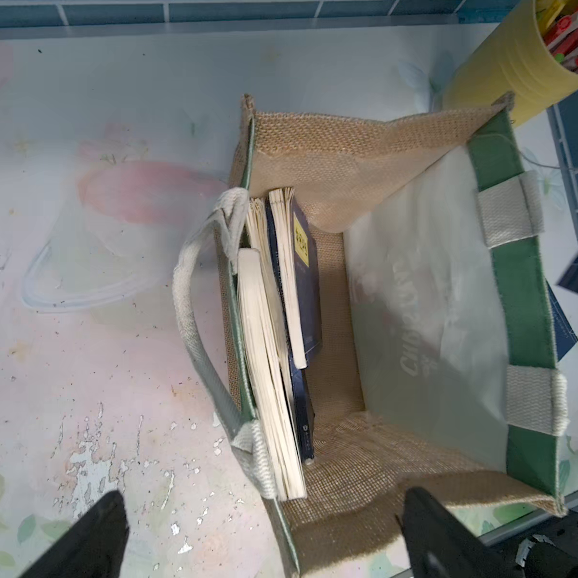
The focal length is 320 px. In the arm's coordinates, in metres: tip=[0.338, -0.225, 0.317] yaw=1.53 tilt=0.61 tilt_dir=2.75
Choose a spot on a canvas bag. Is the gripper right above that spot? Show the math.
Canvas bag: pixel (344, 161)
Where the gripper would land: (209, 371)
Gap right in the image ~ 0.078 m
Gap up in the image ~ 0.153 m
Image right, in the arm's axes = (cos(yaw), sin(yaw)) = (cos(1.53), sin(1.53)) = (0.041, 0.999)
Image up, in the arm's axes = (-sin(yaw), cos(yaw)) = (-0.999, 0.041)
Move = gap right * image right + gap up * image up = 0.078 * (0.041, 0.999) + 0.153 * (-0.999, 0.041) = (-0.150, 0.084) m
Target = tip + move = (0.338, -0.225) + (-0.150, 0.084) = (0.188, -0.141) m
Length of the move = sqrt((-0.150)**2 + 0.084**2) = 0.172 m
Lined up (within 0.02 m)? 0.172 >= 0.02, so no
